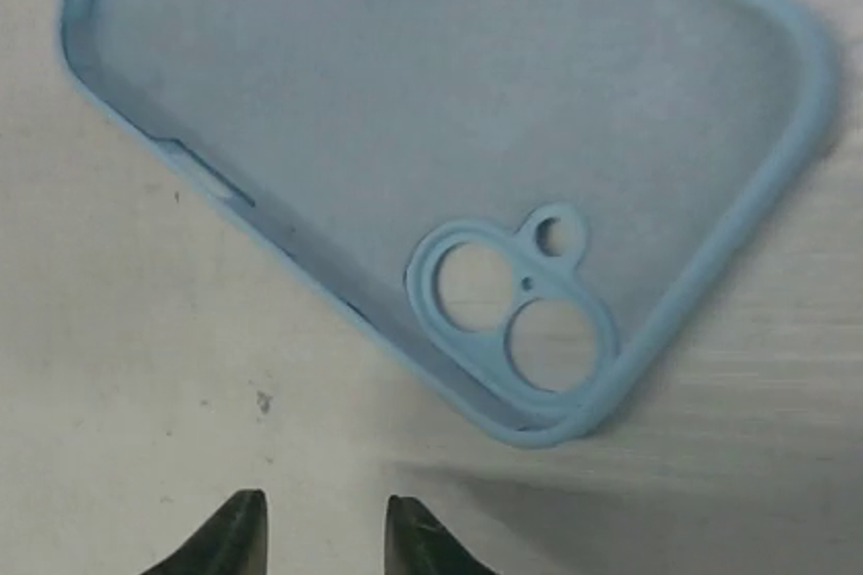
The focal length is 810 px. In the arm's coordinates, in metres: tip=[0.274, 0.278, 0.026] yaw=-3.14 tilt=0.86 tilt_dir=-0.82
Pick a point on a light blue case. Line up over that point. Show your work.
Light blue case: at (391, 93)
Spot straight below the gripper: (401, 475)
Offset right in the image ≈ -0.004 m
Offset up in the image ≈ 0.074 m
Image right, in the arm's axes = (cos(yaw), sin(yaw)) = (cos(-3.14), sin(-3.14)) = (-1.000, -0.002)
Image up, in the arm's axes = (-sin(yaw), cos(yaw)) = (0.002, -1.000)
Move = offset right × image right + offset up × image up = -0.004 × (-1.000, -0.002) + 0.074 × (0.002, -1.000) = (0.004, -0.074) m
Target = tip + move = (0.274, 0.278) + (0.004, -0.074) = (0.278, 0.204) m
Length of the move = √(0.004² + (-0.074)²) = 0.074 m
Lined up to begin with (within 0.02 m)? 0.074 ≥ 0.02, so no
